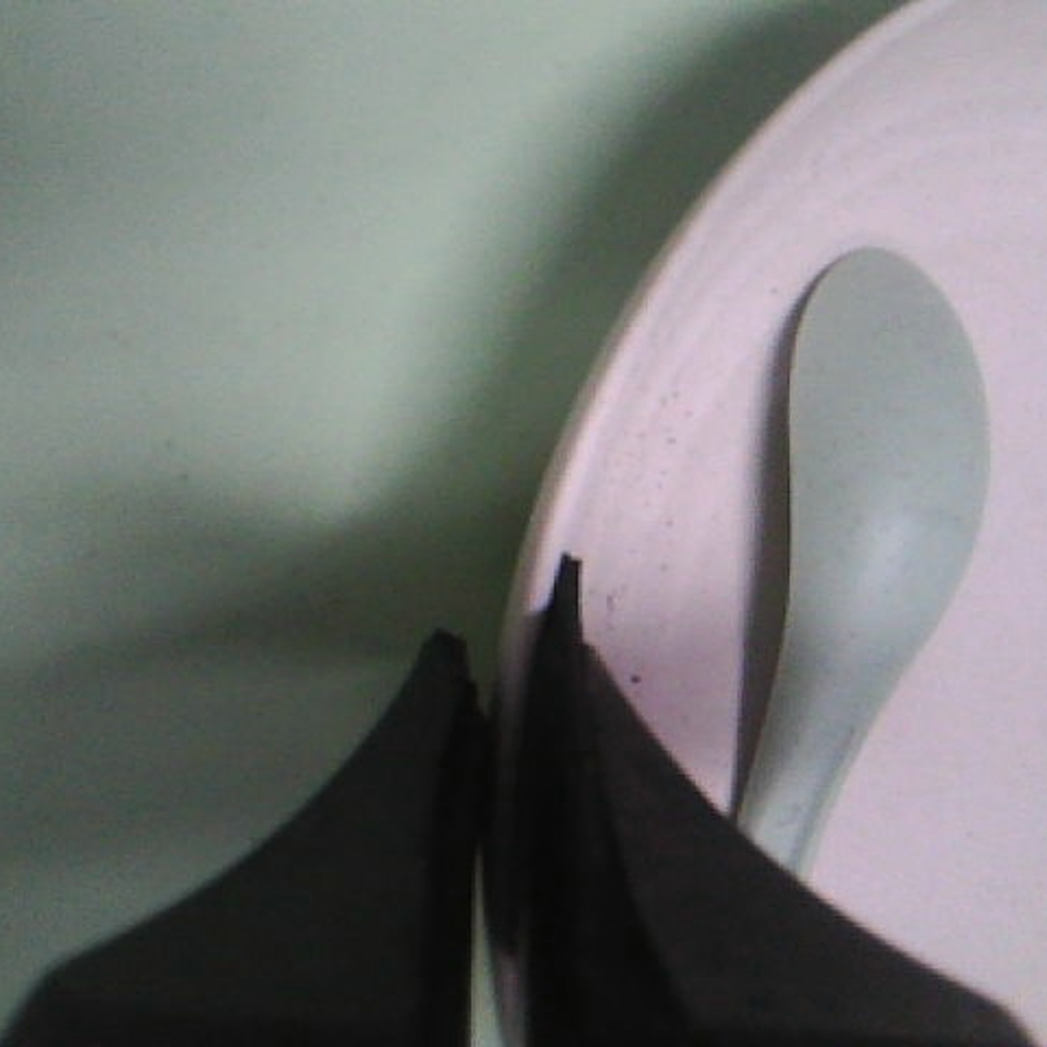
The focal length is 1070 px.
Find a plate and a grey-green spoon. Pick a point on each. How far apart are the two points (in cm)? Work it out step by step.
Plate: pixel (1021, 147), depth ≈ 18.0 cm
Grey-green spoon: pixel (891, 426), depth ≈ 17.5 cm
Offset across the image ≈ 5.2 cm
Depth offset = 18.0 - 17.5 = 0.5 cm
Total distance = sqrt(offset across the image^2 + depth offset^2) = sqrt(5.2^2 + 0.5^2) = 5.2 cm
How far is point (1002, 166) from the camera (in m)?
0.180
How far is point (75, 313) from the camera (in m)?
0.121
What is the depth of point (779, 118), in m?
0.144
